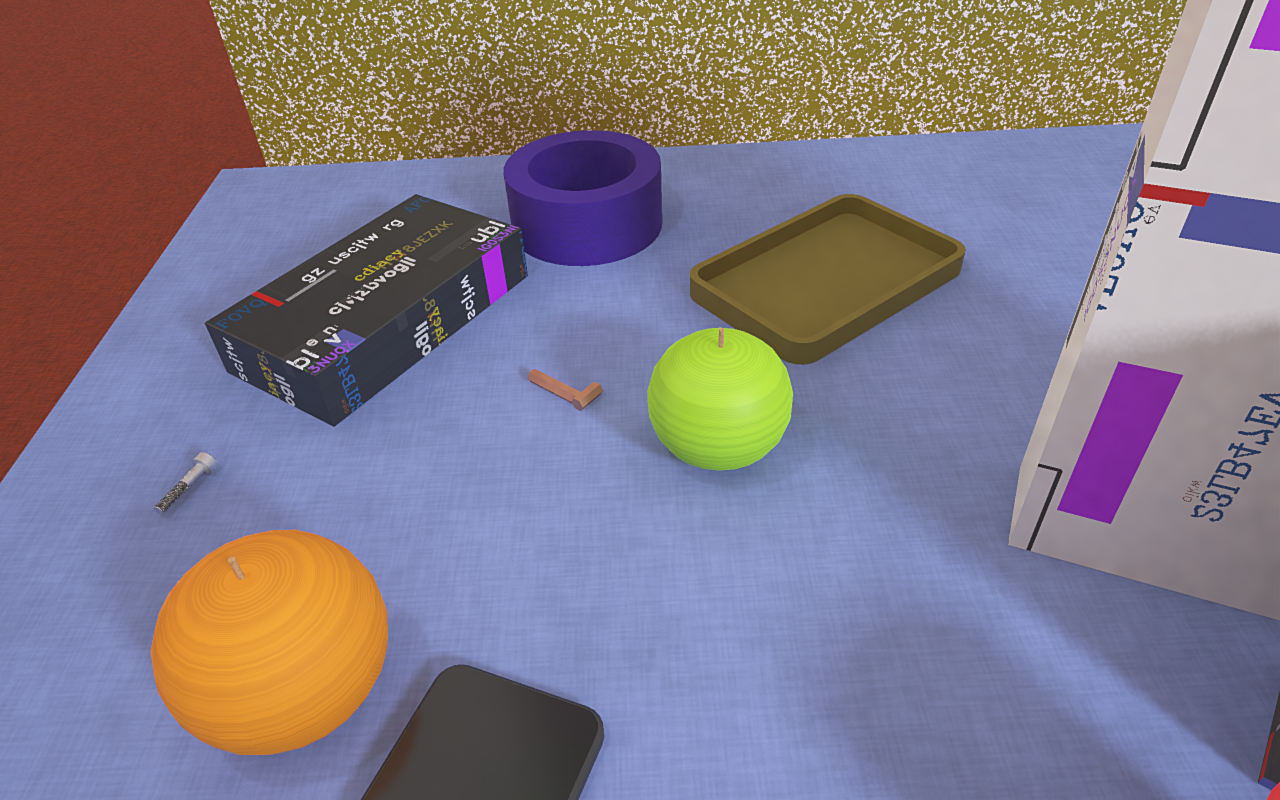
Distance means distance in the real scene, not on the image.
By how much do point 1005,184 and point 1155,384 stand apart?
37.9 centimetres

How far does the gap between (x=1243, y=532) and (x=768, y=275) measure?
1.006 feet

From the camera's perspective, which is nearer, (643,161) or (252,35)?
(643,161)

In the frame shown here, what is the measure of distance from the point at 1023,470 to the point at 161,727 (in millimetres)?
398

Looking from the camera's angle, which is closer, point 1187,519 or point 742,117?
point 1187,519

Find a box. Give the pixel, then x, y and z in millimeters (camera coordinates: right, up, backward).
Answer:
(369, 306), at (-156, 54, -506)

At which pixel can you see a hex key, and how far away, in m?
[566,390], 0.491 m

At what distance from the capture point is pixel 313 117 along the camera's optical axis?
820mm

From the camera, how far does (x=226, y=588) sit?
0.310 metres

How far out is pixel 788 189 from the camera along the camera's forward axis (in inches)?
26.32

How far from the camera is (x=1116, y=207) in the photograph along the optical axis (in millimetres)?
335

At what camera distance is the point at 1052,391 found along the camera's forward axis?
1.273 ft

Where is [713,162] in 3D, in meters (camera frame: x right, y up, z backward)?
(0.059, 0.192, -0.707)

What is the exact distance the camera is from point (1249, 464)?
1.087 feet

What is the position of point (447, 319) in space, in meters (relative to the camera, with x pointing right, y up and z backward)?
(-0.118, 0.049, -0.536)

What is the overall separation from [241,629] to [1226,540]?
38.1 cm

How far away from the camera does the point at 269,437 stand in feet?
1.582

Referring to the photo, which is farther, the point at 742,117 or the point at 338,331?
the point at 742,117

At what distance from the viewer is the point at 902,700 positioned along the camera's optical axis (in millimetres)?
351
